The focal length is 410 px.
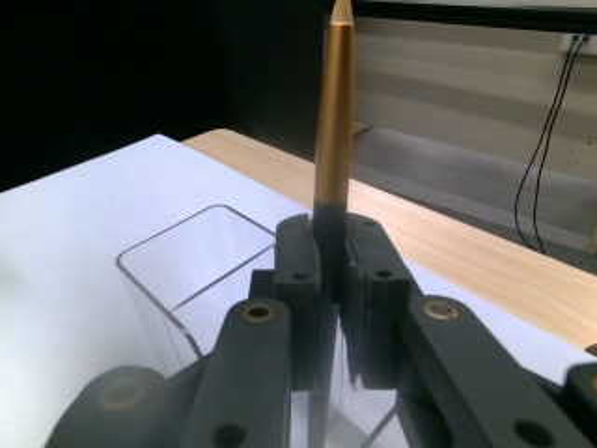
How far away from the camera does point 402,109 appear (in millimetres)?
1508

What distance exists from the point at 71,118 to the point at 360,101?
3.756 feet

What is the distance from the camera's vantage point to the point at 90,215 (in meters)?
0.39

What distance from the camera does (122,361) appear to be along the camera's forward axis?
25.2 centimetres

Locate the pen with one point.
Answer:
(334, 131)

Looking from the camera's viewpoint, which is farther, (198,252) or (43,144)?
(43,144)

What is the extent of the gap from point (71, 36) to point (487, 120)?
1181mm

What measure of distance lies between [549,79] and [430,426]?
1340mm

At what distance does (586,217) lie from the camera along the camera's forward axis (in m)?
1.36

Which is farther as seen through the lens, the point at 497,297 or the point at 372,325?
the point at 497,297

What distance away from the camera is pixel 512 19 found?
32.26 inches

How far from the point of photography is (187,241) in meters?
0.20

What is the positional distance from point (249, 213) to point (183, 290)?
18.2cm

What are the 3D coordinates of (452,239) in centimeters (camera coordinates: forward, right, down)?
(36.4, 13.7, 1.4)

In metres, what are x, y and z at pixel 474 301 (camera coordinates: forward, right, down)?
(0.275, 0.119, 0.052)

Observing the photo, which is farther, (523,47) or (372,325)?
(523,47)

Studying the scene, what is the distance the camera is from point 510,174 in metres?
1.64

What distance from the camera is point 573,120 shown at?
3.779ft
